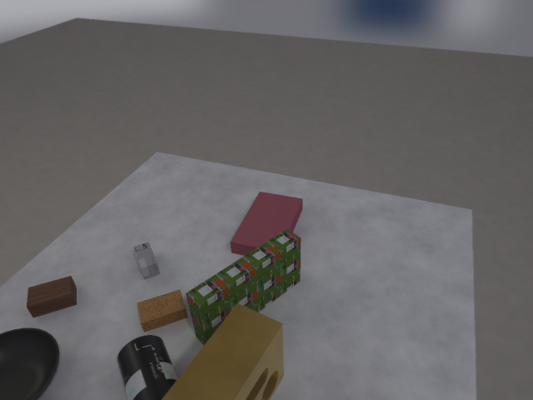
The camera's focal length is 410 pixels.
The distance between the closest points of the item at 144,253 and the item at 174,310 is 7.0 centimetres.
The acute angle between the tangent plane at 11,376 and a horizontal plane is 0 deg.
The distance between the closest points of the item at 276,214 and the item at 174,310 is 13.3 centimetres.
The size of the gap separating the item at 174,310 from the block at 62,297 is 11.5 centimetres.
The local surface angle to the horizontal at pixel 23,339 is 55 deg.
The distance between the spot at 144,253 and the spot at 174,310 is 14.7 centimetres.
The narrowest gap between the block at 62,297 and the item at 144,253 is 11.1 centimetres.
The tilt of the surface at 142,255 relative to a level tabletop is 0 deg.
